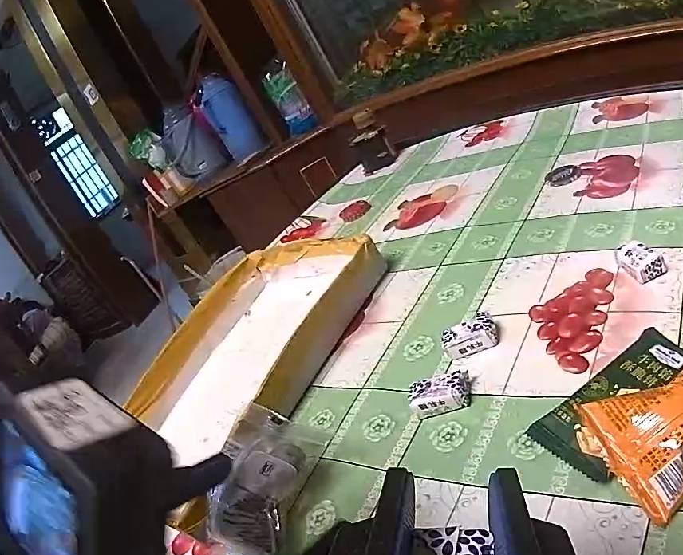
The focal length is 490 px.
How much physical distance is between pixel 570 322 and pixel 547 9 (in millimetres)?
1209

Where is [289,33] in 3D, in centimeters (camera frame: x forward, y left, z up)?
(150.5, 21.0, 82.0)

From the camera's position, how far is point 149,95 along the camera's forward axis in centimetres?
219.0

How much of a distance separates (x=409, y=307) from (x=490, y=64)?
3.553ft

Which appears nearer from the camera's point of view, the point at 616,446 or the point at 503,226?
the point at 616,446

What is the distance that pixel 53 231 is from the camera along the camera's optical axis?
3.528 meters

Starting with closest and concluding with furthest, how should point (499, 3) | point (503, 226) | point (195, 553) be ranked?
1. point (195, 553)
2. point (503, 226)
3. point (499, 3)

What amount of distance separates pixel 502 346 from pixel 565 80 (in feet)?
3.691

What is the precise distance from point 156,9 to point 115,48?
0.403 meters

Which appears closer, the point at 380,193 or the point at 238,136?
the point at 380,193

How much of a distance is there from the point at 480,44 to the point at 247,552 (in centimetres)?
137.3

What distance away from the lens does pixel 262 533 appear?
25.2 cm

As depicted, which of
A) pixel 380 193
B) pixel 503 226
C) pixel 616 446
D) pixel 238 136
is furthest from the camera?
pixel 238 136

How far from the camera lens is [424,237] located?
0.477m

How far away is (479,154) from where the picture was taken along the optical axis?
60.2cm

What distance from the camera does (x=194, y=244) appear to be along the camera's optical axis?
7.678 ft

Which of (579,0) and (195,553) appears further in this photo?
(579,0)

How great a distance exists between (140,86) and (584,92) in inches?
77.96

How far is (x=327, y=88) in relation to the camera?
5.262ft

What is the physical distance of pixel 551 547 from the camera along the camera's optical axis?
2.93 inches

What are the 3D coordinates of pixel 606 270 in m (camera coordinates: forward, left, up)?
(0.297, -0.176, 0.009)

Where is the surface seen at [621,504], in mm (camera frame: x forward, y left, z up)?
(169, -118, -96)

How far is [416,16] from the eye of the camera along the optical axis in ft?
4.212
